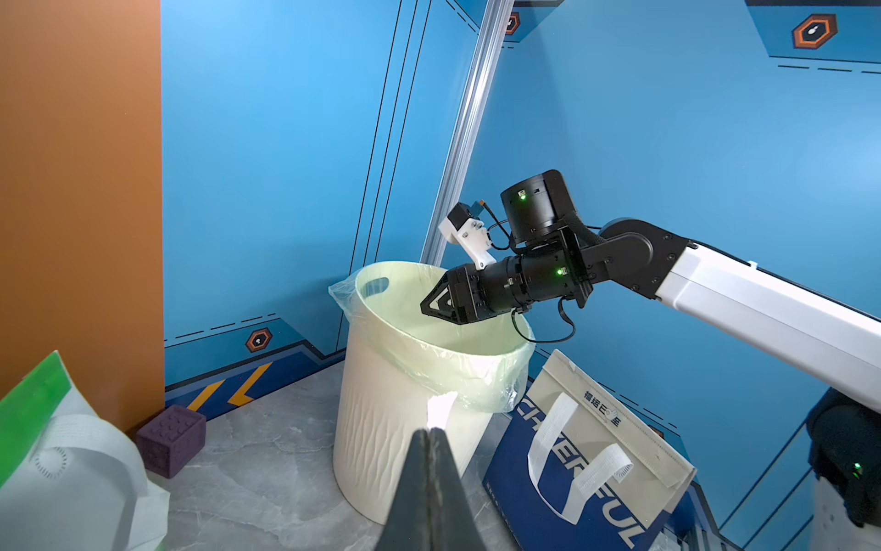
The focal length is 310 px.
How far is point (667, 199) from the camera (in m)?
0.577
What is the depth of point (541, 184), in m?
0.322
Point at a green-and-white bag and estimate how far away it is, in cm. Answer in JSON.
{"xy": [80, 500], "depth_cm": 22.6}
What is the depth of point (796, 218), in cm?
48.6
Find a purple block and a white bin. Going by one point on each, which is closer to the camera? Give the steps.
Purple block: pixel (170, 441), depth: about 41.6 cm
White bin: pixel (414, 357), depth: about 33.7 cm
Compare the depths: 33.7 < 41.6
Closer: white bin
